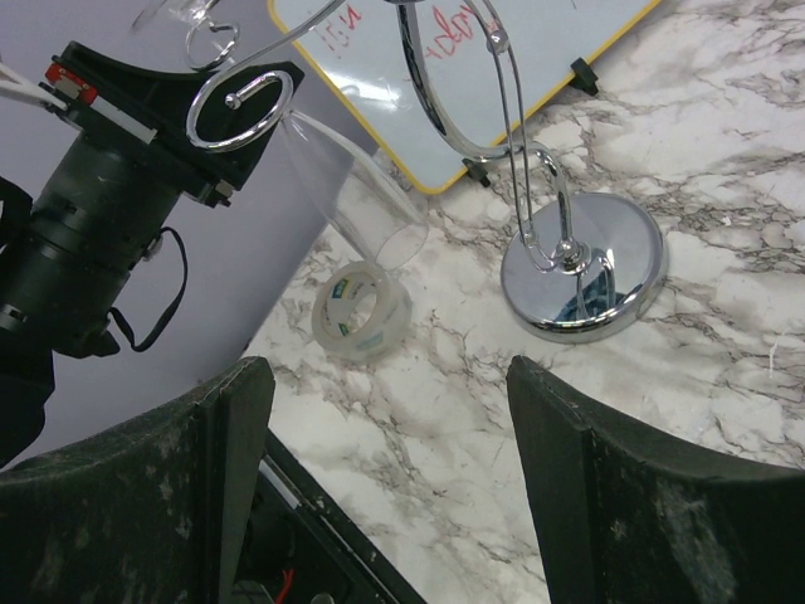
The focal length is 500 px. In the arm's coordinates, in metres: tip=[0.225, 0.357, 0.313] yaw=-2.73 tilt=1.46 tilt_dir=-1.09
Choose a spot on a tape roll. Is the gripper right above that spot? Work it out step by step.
Tape roll: pixel (365, 342)
Where the gripper would land: (617, 514)
Error right in the picture ≈ -0.208 m
Error up in the picture ≈ 0.187 m
Picture right, in the arm's axes = (cos(yaw), sin(yaw)) = (cos(-2.73), sin(-2.73)) = (-0.916, -0.400)
Picture up, in the arm's axes = (-sin(yaw), cos(yaw)) = (0.400, -0.916)
Move = error right × picture right + error up × picture up = -0.208 × (-0.916, -0.400) + 0.187 × (0.400, -0.916) = (0.265, -0.088) m
Goal = tip + move = (0.225, 0.357) + (0.265, -0.088) = (0.490, 0.269) m
Distance to move = √(0.265² + (-0.088)²) = 0.279 m
Lined up (within 0.02 m)? 0.279 ≥ 0.02, so no
